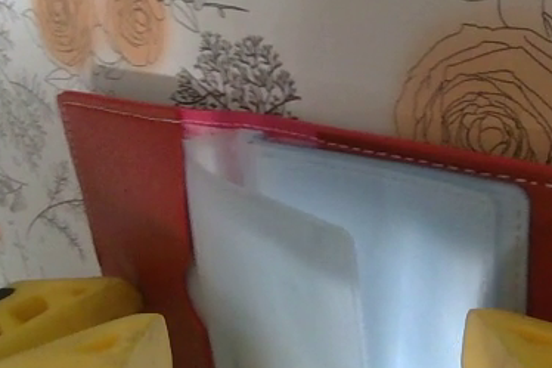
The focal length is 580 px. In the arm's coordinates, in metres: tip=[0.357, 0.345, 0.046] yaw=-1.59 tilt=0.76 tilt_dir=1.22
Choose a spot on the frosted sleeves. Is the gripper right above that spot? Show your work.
Frosted sleeves: pixel (394, 296)
Spot straight below the gripper: (396, 284)
Offset right in the picture ≈ -0.001 m
Offset up in the picture ≈ -0.003 m
Picture right, in the arm's axes = (cos(yaw), sin(yaw)) = (cos(-1.59), sin(-1.59)) = (-0.019, -1.000)
Picture up, in the arm's axes = (-sin(yaw), cos(yaw)) = (1.000, -0.019)
Move = offset right · picture right + offset up · picture up = -0.001 · (-0.019, -1.000) + (-0.003) · (1.000, -0.019) = (-0.003, 0.001) m
Target = tip + move = (0.357, 0.345) + (-0.003, 0.001) = (0.354, 0.346) m
Length of the move = √((-0.003)² + 0.001²) = 0.003 m
Lined up (within 0.02 m)? 0.003 < 0.02, so yes
